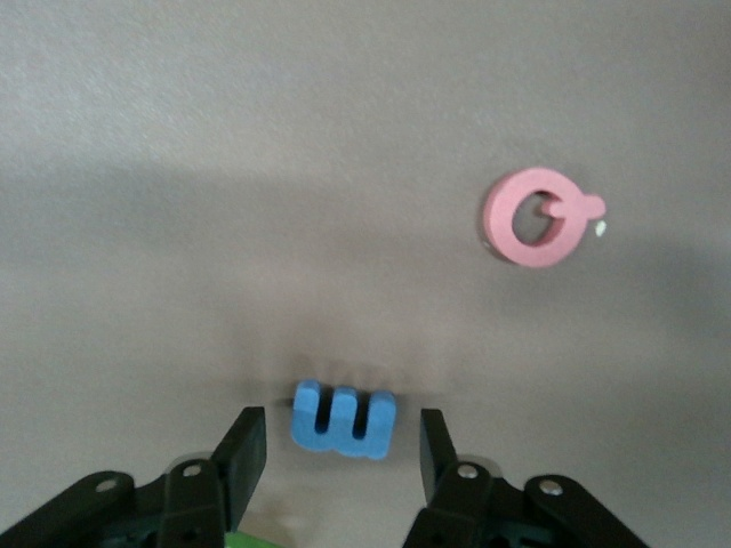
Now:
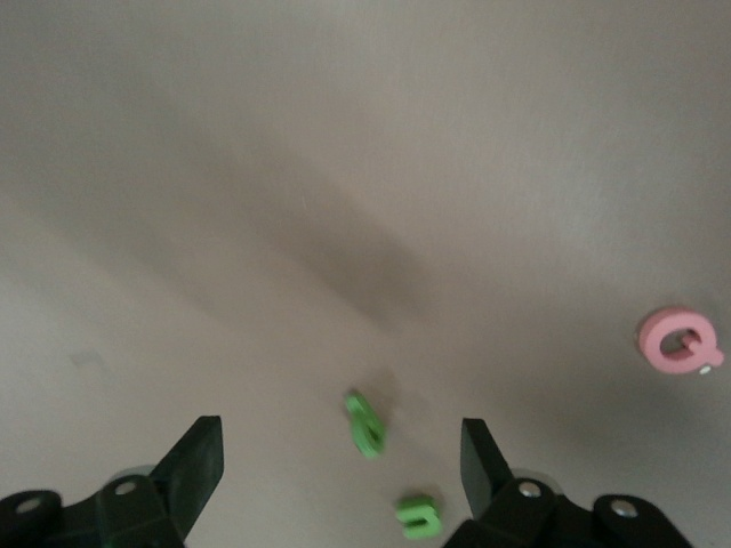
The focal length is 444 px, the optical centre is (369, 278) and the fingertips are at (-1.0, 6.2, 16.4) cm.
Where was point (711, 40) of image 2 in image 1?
out of view
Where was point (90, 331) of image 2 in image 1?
out of view
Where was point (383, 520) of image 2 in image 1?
out of view
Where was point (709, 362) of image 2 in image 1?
[592, 216]
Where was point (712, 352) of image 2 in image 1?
[584, 203]
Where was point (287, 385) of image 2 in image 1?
out of view
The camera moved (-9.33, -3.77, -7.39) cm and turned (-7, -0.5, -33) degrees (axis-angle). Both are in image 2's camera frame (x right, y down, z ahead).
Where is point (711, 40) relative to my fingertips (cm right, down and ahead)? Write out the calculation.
In image 1: out of view, so can't triangulate
Depth by eye ≈ 18.2 cm
Right of the camera ≈ 14.1 cm
Down from the camera ≈ -9.9 cm
From the fingertips = (right, down, depth) - fingertips = (14.1, -9.9, 18.2) - (-1.0, 6.2, 16.4) = (15.1, -16.1, 1.8) cm
Is that point where the fingertips would close? no
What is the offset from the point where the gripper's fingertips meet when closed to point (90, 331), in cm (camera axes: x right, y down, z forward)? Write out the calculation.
In image 1: out of view, so can't triangulate
Depth by eye ≈ 25.9 cm
Right of the camera = (x - centre x) · depth / focal length = (90 - 369) · 25.9 / 444 = -16.3 cm
Down from the camera = (y - centre y) · depth / focal length = (331 - 278) · 25.9 / 444 = 3.1 cm
From the fingertips = (right, down, depth) - fingertips = (-16.3, 3.1, 25.9) - (-1.0, 6.2, 16.4) = (-15.3, -3.1, 9.5) cm
Is that point where the fingertips would close? no
